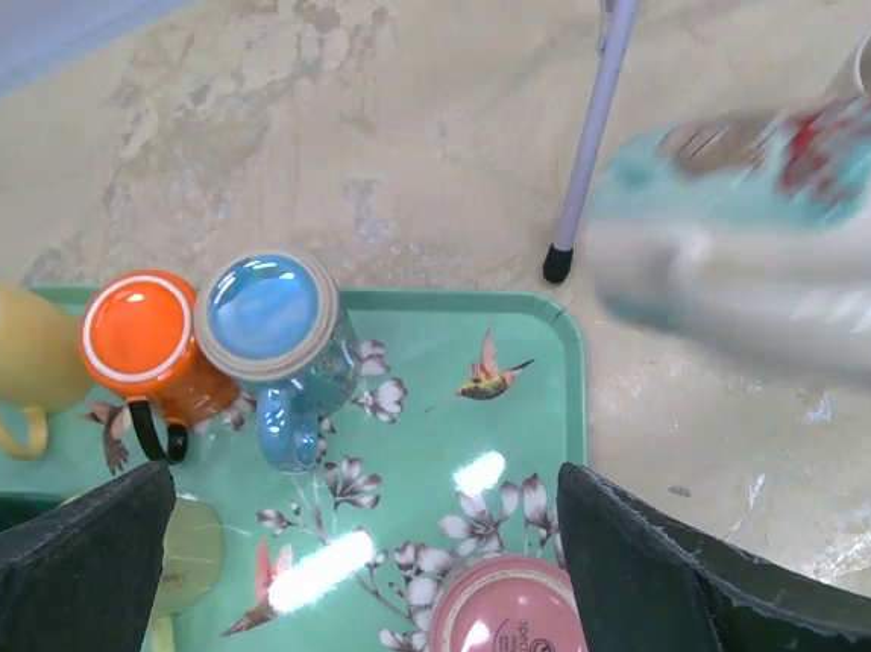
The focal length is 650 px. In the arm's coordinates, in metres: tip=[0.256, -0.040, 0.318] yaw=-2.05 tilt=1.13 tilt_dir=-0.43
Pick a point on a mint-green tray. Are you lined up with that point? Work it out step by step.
Mint-green tray: pixel (434, 492)
Where the gripper would land if it went straight down: (426, 532)
Error right in the picture ≈ 0.005 m
Error up in the picture ≈ 0.026 m
Picture right, in the arm's axes = (cos(yaw), sin(yaw)) = (cos(-2.05), sin(-2.05)) = (-0.461, -0.887)
Picture up, in the arm's axes = (-sin(yaw), cos(yaw)) = (0.887, -0.461)
Move = error right · picture right + error up · picture up = 0.005 · (-0.461, -0.887) + 0.026 · (0.887, -0.461) = (0.021, -0.016) m
Target = tip + move = (0.256, -0.040) + (0.021, -0.016) = (0.277, -0.056) m
Distance to move = √(0.021² + (-0.016)²) = 0.026 m
Lined up (within 0.02 m)? 0.026 ≥ 0.02, so no
